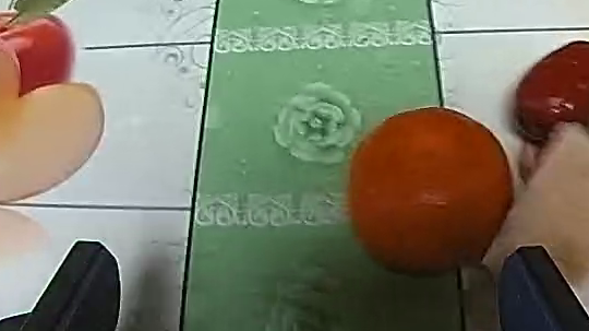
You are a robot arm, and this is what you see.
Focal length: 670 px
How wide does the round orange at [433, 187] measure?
About 0.032 m.
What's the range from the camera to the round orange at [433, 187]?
About 0.123 m.
